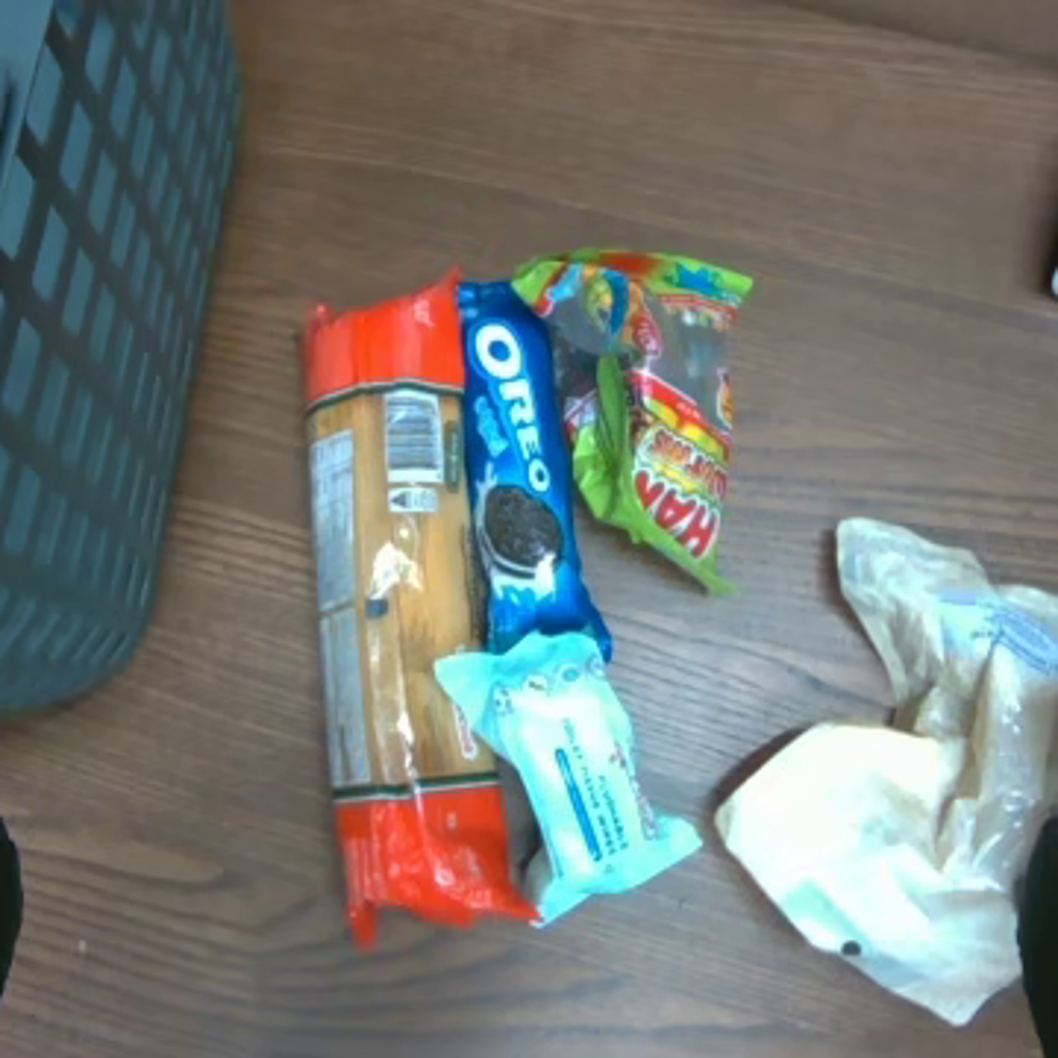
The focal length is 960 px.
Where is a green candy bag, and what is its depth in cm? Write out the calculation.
Pixel: (639, 310)
Edges: (616, 523), (635, 253)
Span in pixels = sqrt((635 - 616)^2 + (523 - 253)^2) = 271 px
Real span: about 13.4 cm
Depth = focal length * real span / span in pixels = 960 * 13.4 / 271 = 47.5 cm
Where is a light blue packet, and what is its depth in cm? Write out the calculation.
Pixel: (536, 695)
Edges: (520, 645), (624, 889)
Span in pixels = sqrt((624 - 520)^2 + (889 - 645)^2) = 265 px
Real span: about 11.2 cm
Depth = focal length * real span / span in pixels = 960 * 11.2 / 265 = 40.6 cm
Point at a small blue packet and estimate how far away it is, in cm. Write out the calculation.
Pixel: (515, 451)
Edges: (507, 282), (547, 632)
Span in pixels = sqrt((547 - 507)^2 + (632 - 282)^2) = 352 px
Real span: about 17.3 cm
Depth = focal length * real span / span in pixels = 960 * 17.3 / 352 = 47.2 cm
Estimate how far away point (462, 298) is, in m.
0.468
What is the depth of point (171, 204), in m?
0.386
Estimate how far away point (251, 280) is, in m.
0.508
